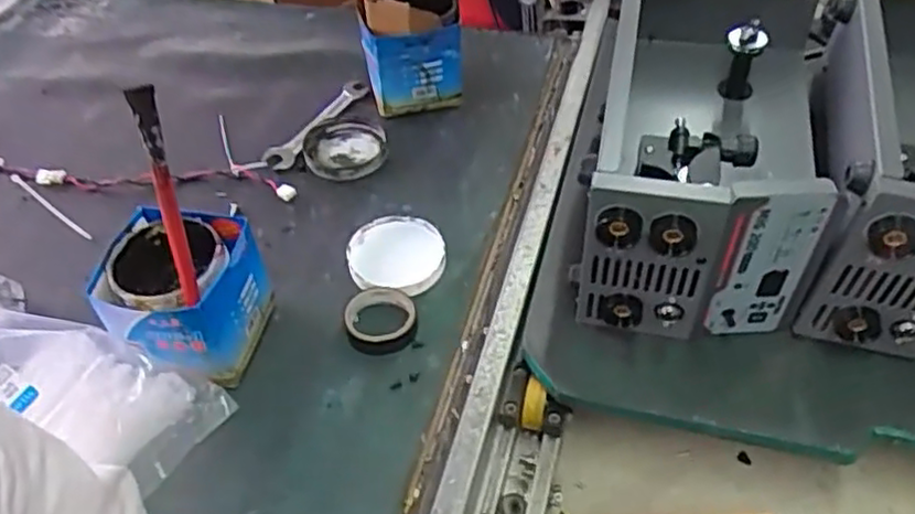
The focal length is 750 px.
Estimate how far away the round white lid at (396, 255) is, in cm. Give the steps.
Endpoints: (345, 255), (446, 255)
Actual span ~ 8.9 cm
Span in the image = 446 - 345 = 101 px
Depth = focal length * actual span / span in the image = 750 * 8.9 / 101 = 66.1 cm
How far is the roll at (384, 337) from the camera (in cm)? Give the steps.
Endpoints: (343, 321), (417, 321)
Actual span ~ 6.1 cm
Span in the image = 417 - 343 = 74 px
Depth = focal length * actual span / span in the image = 750 * 6.1 / 74 = 61.8 cm
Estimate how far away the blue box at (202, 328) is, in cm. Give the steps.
Endpoints: (110, 244), (269, 319)
Actual span ~ 13.8 cm
Span in the image = sqrt((269 - 110)**2 + (319 - 244)**2) = 176 px
Depth = focal length * actual span / span in the image = 750 * 13.8 / 176 = 58.8 cm
